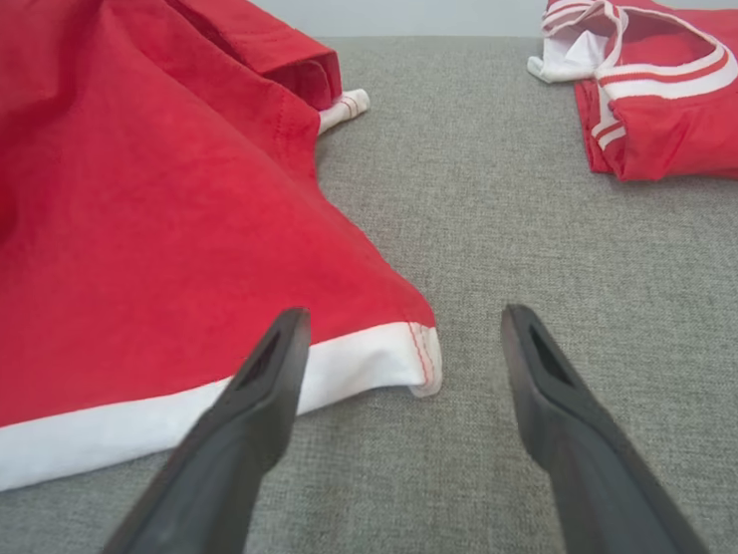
[request] How much distance separates the camera from the point at (584, 527)?
[reply] 64 mm
[request] From the camera, how far is the point at (23, 127)?
[reply] 175 mm
[request] Range to the point at (296, 44)?
[reply] 212 mm
[request] I'm wondering how far the point at (575, 352) is from the point at (40, 371).
[reply] 168 mm
